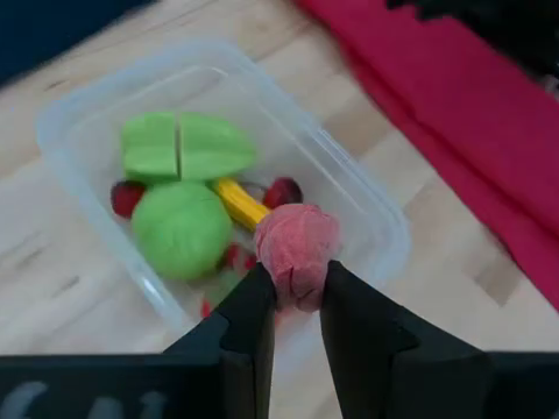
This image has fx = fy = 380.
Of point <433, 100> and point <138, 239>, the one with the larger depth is point <433, 100>.
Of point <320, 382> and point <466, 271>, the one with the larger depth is point <466, 271>.
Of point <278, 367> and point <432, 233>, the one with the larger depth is point <432, 233>.
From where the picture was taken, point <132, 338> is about 0.194 m away.
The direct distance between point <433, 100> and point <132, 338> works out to 0.262 m.
